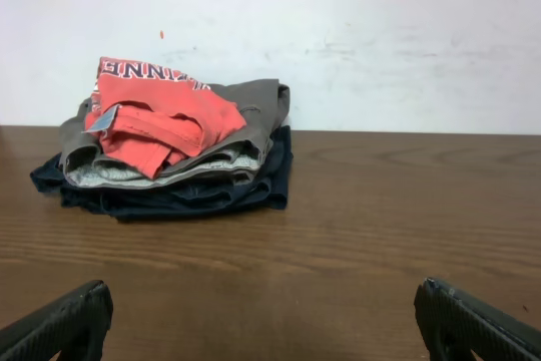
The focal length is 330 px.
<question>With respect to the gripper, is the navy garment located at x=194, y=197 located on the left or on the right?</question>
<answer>left</answer>
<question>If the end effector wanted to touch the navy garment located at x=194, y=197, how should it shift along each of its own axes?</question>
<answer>left by 7.5 centimetres, then down by 9.9 centimetres, then forward by 23.8 centimetres</answer>
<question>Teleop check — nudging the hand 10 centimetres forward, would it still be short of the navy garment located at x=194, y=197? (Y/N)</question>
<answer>Y</answer>
